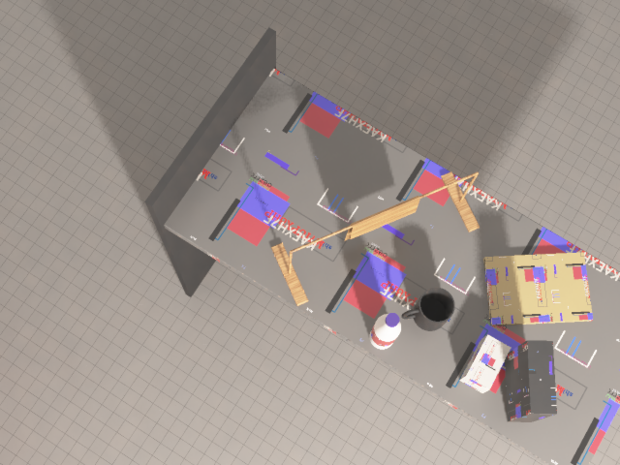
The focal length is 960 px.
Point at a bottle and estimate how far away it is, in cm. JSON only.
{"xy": [386, 330], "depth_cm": 215.7}
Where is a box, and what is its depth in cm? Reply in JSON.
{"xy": [530, 382], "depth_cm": 209.0}
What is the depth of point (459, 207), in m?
2.411
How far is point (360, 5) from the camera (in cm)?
350.1
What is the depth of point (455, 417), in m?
3.108
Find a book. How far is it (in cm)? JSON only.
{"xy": [538, 289], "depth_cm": 235.6}
